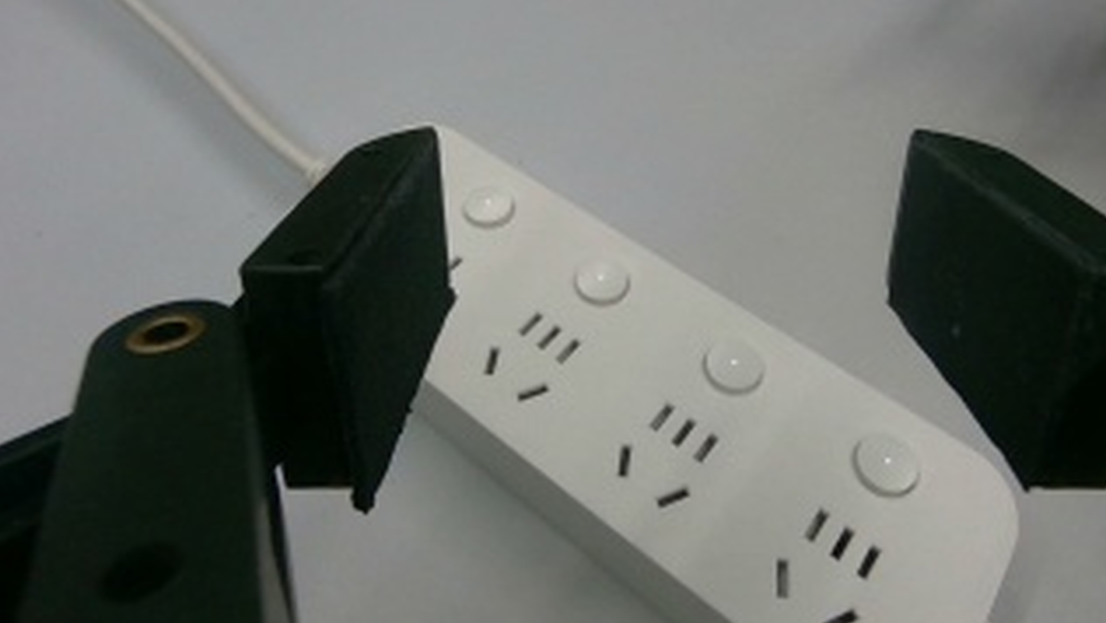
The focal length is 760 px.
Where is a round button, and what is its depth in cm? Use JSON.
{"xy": [887, 467], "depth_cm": 17.6}
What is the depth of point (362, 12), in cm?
33.5
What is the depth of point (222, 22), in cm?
32.8
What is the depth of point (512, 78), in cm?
30.9
